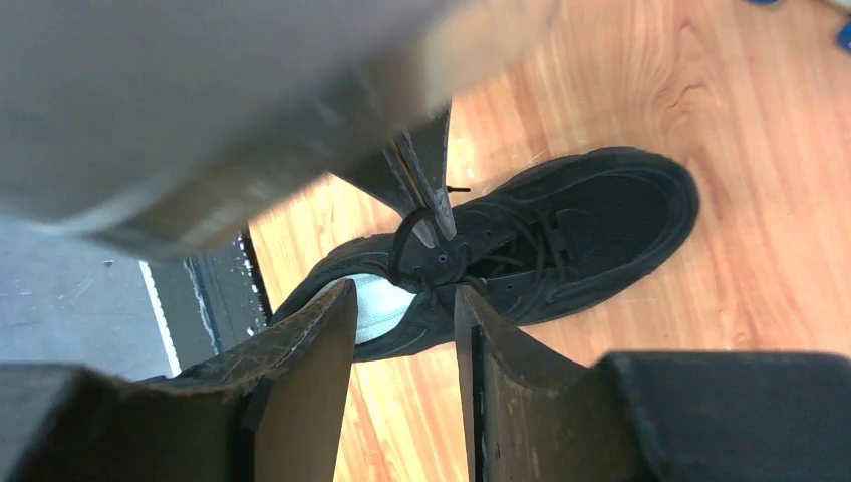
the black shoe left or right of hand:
Right.
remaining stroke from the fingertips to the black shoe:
3.2 inches.
